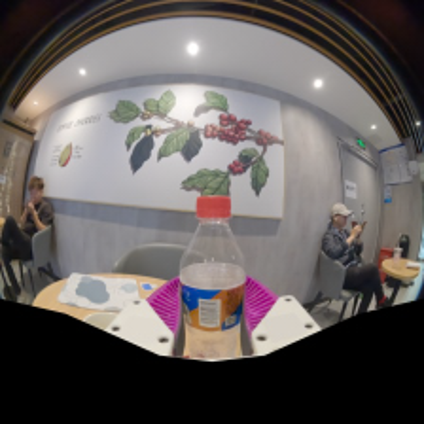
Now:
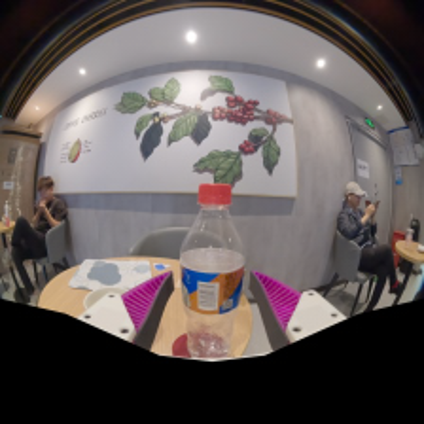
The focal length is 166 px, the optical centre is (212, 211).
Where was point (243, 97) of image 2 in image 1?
[236, 116]
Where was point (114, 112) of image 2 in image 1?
[108, 120]
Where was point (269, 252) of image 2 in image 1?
[253, 271]
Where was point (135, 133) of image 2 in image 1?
[126, 144]
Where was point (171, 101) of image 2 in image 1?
[165, 114]
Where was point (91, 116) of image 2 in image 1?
[85, 121]
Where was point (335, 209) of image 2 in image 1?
[321, 230]
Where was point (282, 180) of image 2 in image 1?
[269, 202]
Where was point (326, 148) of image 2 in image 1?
[314, 170]
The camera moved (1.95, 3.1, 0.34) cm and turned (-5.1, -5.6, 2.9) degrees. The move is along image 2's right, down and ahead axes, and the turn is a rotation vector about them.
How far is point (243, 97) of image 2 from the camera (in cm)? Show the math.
Same point in image 1: (236, 116)
Lens distortion: too large to triangulate
Estimated depth: about 120.2 cm
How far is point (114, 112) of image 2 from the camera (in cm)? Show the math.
Same point in image 1: (108, 120)
Lens distortion: too large to triangulate
Estimated depth: about 119.1 cm
